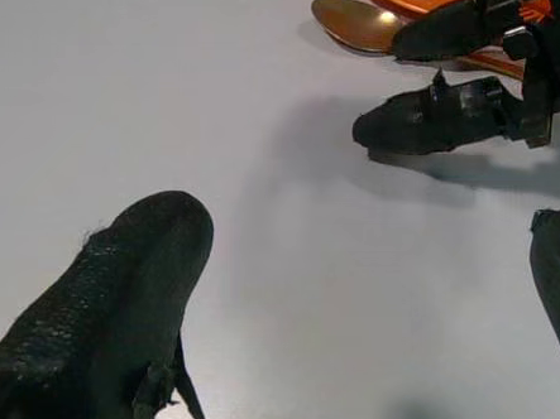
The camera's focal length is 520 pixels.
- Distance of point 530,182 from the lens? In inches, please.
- ~9.0 inches
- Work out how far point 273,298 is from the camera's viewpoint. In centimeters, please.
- ~22.2 centimeters
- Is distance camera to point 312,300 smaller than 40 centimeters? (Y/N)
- Y
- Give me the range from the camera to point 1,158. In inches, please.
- ~12.2 inches
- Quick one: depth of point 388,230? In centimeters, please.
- ~22.9 centimeters
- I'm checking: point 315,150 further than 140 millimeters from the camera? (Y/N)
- Y
